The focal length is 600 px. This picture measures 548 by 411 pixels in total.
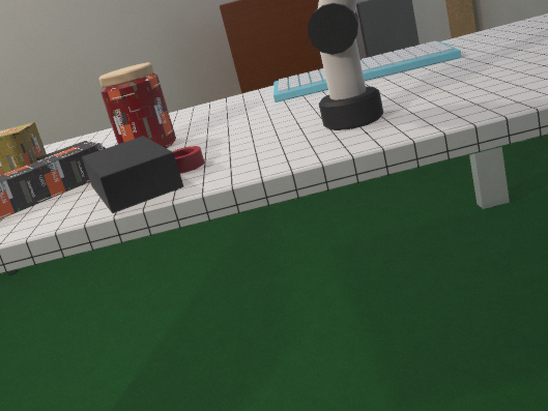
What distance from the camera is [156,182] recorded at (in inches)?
25.33

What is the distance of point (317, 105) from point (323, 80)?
0.11 m

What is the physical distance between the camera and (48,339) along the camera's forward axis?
7.883ft

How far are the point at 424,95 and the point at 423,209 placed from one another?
2.00 meters

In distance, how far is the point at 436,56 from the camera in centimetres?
94.4

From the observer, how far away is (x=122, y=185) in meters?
0.63

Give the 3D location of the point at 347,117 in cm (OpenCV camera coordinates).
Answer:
(8.7, -10.4, 70.7)

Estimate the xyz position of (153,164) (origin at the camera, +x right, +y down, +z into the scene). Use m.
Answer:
(-0.130, -0.045, 0.637)

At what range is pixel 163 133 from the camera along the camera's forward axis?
84.2 centimetres

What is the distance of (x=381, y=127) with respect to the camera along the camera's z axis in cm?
68.9

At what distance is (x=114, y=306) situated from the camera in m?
2.53

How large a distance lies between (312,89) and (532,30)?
389 mm

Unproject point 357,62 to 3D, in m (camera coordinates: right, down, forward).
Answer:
(0.099, -0.170, 0.707)

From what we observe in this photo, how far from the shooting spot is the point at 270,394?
1.78 m

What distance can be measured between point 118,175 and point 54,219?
0.335 feet

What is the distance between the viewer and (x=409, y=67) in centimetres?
95.1
